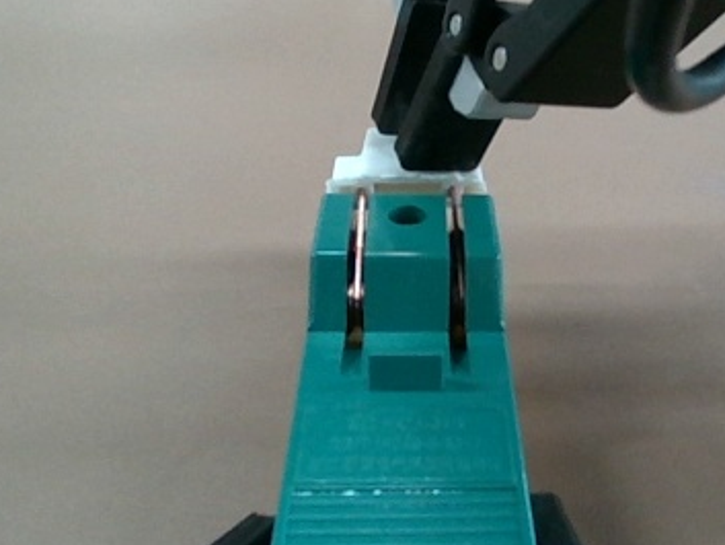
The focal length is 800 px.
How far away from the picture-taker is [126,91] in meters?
0.36

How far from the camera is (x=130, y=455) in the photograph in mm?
186

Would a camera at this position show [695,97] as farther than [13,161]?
No

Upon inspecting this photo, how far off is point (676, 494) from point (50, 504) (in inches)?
5.23

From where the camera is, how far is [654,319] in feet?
0.71

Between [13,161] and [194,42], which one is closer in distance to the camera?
[13,161]

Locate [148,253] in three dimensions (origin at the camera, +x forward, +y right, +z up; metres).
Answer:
(0.254, -0.065, 0.006)

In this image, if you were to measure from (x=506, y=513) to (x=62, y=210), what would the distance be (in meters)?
0.20

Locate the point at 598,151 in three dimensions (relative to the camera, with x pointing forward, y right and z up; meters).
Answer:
(0.301, 0.092, 0.047)

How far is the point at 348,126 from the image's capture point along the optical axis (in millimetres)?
325

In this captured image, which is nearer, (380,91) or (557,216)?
(380,91)

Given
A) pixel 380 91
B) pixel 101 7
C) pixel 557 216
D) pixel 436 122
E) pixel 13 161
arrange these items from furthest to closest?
pixel 101 7 → pixel 13 161 → pixel 557 216 → pixel 380 91 → pixel 436 122

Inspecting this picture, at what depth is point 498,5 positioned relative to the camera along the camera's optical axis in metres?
0.15

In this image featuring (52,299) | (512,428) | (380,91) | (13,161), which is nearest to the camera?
(512,428)

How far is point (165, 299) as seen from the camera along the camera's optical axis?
0.769 ft

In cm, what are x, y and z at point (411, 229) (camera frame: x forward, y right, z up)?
(17.0, 1.1, 0.9)

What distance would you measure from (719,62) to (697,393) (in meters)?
0.10

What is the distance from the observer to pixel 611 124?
1.050 feet

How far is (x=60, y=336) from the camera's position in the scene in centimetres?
22.3

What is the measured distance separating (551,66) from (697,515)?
0.323 feet

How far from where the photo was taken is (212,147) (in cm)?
31.3

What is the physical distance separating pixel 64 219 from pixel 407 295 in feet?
0.51

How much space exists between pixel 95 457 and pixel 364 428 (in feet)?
0.25
